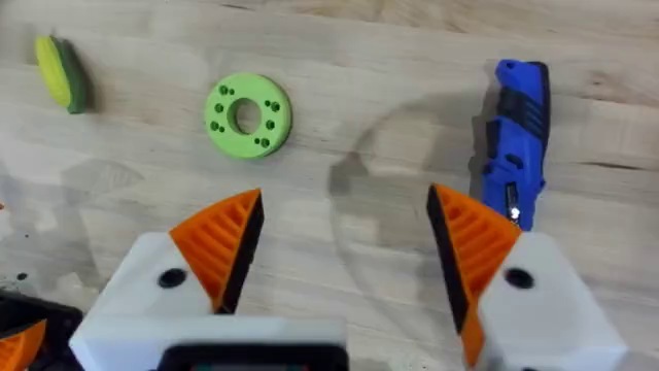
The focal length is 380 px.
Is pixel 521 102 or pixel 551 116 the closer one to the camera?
pixel 521 102

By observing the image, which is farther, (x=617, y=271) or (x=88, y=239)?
(x=88, y=239)

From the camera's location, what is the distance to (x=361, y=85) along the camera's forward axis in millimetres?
391

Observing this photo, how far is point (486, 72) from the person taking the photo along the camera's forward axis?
373mm

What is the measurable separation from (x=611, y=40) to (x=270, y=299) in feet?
1.430

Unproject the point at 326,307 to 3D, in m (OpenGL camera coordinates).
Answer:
(-0.009, -0.143, -0.423)

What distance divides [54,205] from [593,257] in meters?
0.610

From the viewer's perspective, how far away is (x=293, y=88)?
1.317 ft

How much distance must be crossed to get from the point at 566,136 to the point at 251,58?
0.330 metres

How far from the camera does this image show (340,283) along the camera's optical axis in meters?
0.418

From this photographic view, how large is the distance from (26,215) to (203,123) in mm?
265

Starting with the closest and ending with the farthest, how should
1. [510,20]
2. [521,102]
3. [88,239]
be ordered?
1. [521,102]
2. [510,20]
3. [88,239]

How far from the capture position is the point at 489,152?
35.9cm

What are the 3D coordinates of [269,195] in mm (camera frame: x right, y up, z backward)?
(-72, -16, -418)

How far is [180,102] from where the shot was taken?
422mm

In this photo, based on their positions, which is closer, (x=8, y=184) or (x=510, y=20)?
(x=510, y=20)

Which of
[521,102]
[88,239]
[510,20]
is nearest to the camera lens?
[521,102]

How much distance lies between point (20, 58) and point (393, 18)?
1.437 ft

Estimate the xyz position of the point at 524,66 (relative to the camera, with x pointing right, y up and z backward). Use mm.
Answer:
(169, 101, -334)

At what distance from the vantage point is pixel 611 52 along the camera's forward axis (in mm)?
355

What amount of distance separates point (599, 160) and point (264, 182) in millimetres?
341

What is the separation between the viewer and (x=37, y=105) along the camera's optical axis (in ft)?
1.473

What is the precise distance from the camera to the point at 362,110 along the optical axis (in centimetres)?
39.4
